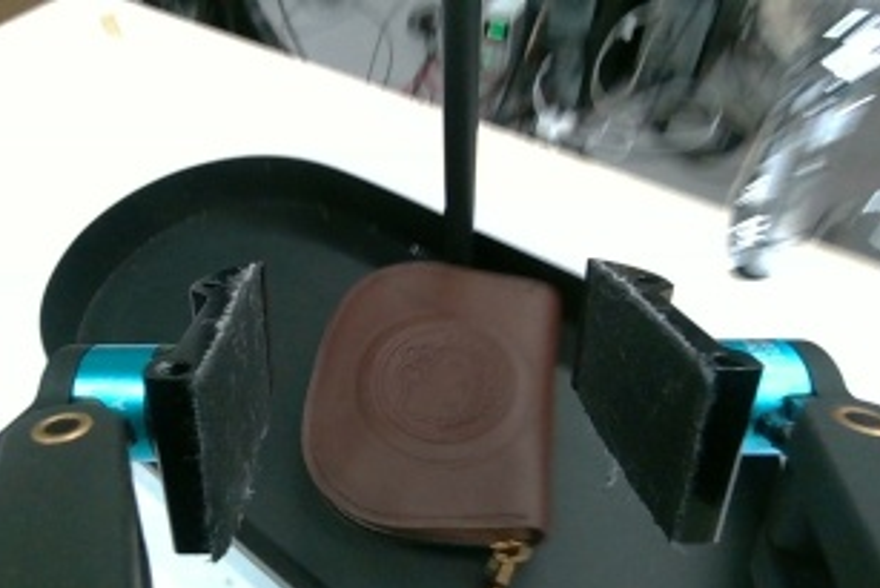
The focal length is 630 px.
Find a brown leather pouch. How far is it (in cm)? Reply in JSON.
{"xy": [428, 408], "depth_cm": 20.9}
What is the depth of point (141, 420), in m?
0.081
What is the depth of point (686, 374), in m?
0.083
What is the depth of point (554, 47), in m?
1.400
